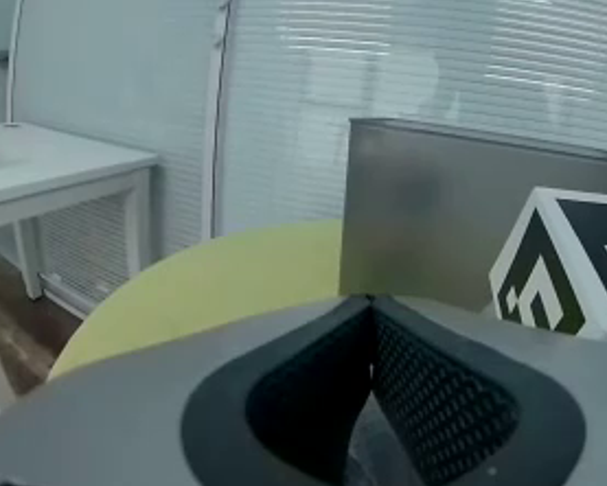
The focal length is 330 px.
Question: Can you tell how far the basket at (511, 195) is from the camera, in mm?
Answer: 249 mm.

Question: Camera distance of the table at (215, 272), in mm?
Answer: 494 mm.

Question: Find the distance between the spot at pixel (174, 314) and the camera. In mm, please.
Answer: 405 mm.

